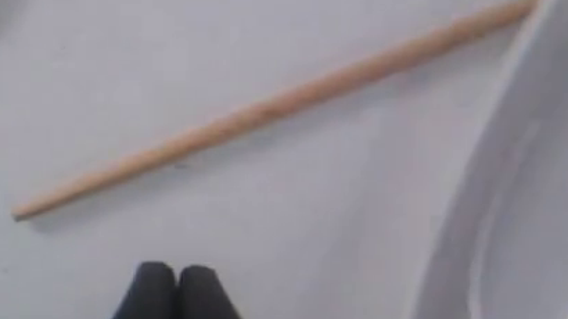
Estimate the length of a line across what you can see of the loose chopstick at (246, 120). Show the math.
Real span: about 19.1 cm
Opposite edges: (14, 217), (539, 0)
Apparent span = sqrt((539 - 14)^2 + (217 - 0)^2) = 568 px
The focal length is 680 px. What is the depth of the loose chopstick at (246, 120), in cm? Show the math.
Distance from the camera = focal length * real span / apparent span = 680 * 19.1 / 568 = 22.9 cm
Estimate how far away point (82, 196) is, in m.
0.229
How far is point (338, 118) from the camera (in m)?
0.234
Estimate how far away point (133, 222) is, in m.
0.232
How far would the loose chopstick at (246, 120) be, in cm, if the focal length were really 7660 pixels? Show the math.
Distance from the camera = focal length * real span / apparent span = 7660 * 19.1 / 568 = 257.6 cm
